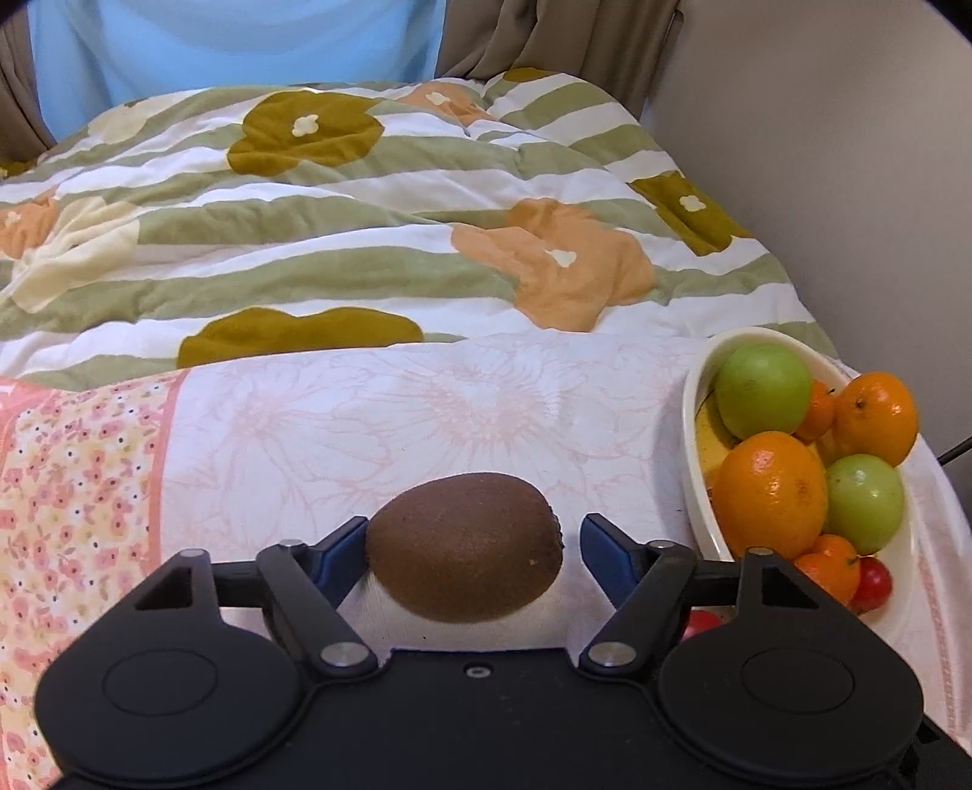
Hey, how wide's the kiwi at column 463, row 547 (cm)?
Something like 6.3 centimeters.
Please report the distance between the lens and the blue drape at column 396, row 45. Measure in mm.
About 912 millimeters.
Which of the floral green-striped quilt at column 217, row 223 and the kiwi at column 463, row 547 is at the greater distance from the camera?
It's the floral green-striped quilt.
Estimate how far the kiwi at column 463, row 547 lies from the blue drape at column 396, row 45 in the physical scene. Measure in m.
Approximately 1.345 meters.
